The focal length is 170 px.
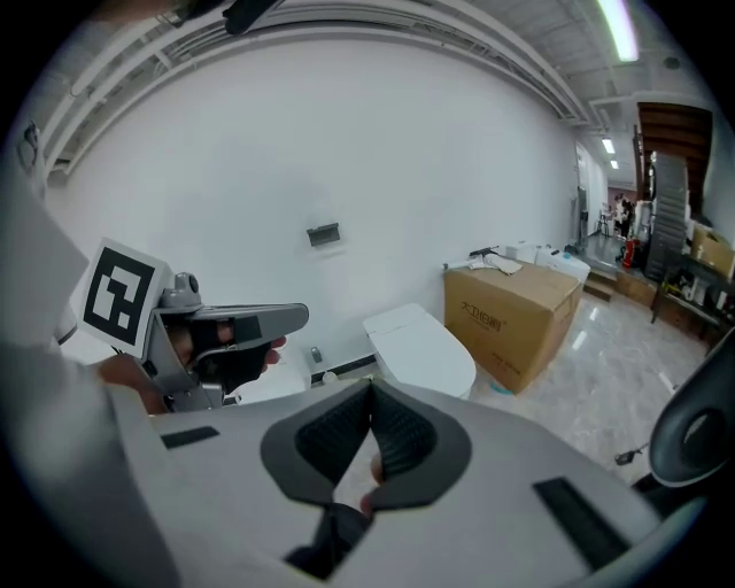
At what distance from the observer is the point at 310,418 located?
0.06 m

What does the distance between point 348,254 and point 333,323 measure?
486 mm

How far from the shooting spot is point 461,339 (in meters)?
1.33

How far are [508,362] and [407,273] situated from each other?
35.60 inches

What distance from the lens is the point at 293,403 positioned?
73 millimetres

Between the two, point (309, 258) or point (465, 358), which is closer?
point (465, 358)

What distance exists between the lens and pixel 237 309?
0.376ft

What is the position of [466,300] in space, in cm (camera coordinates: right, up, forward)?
(67.1, -2.6, 115.0)

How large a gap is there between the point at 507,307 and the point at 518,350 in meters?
0.27

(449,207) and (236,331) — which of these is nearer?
(236,331)

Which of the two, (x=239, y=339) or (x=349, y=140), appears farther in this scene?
(x=349, y=140)

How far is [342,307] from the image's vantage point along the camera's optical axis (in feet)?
3.83

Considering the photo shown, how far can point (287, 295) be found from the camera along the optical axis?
3.361ft

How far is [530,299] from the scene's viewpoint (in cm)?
69.9

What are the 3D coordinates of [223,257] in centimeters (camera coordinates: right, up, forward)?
(-87.8, 22.9, 82.0)

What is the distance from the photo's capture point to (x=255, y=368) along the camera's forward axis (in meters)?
0.13

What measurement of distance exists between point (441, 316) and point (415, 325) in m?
0.61
